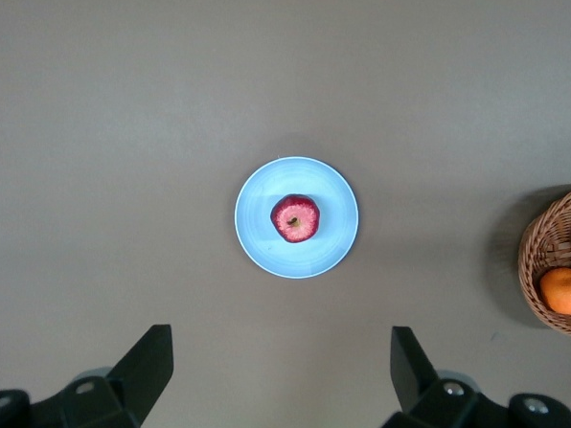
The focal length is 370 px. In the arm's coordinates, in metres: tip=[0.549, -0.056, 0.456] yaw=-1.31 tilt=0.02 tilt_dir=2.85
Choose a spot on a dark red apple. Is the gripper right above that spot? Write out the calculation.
Dark red apple: at (294, 215)
Spot straight below the gripper: (300, 224)
Gap right in the picture ≈ -0.008 m
Gap up in the picture ≈ 0.013 m
Picture right, in the arm's axes = (cos(yaw), sin(yaw)) = (cos(-1.31), sin(-1.31)) = (0.258, -0.966)
Picture up, in the arm's axes = (-sin(yaw), cos(yaw)) = (0.966, 0.258)
Move = gap right × picture right + gap up × picture up = -0.008 × (0.258, -0.966) + 0.013 × (0.966, 0.258) = (0.010, 0.011) m
New position = tip + move = (0.549, -0.056) + (0.010, 0.011) = (0.559, -0.045) m
Distance to move = √(0.010² + 0.011²) = 0.015 m
Lined up (within 0.02 m)? 0.015 < 0.02, so yes
